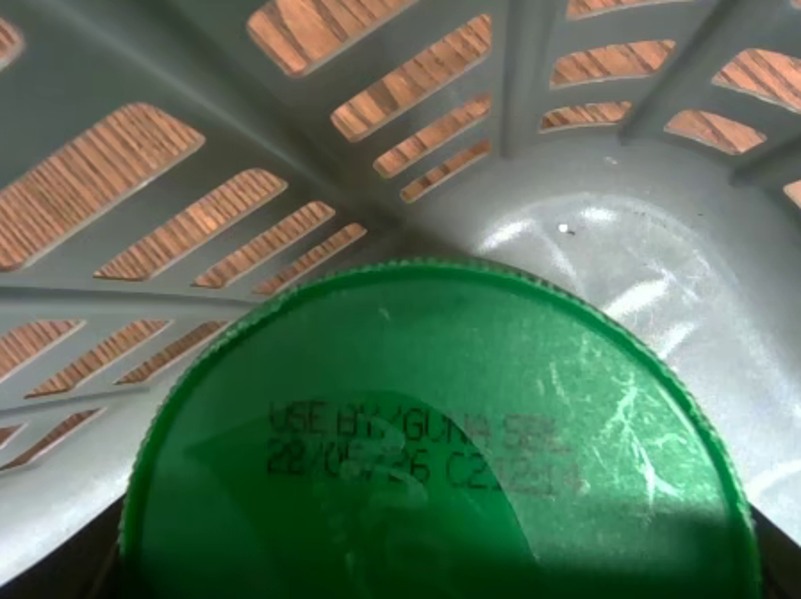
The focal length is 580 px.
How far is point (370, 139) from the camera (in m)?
0.085
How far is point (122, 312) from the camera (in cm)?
8.8
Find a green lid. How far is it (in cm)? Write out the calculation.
Position in the image: (429, 439)
Edges: (150, 430), (710, 430)
Apparent span = 710 - 150 = 560 px
Real span: about 6.5 cm
Depth = focal length * real span / apparent span = 580 * 6.5 / 560 = 6.7 cm
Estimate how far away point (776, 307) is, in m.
0.130
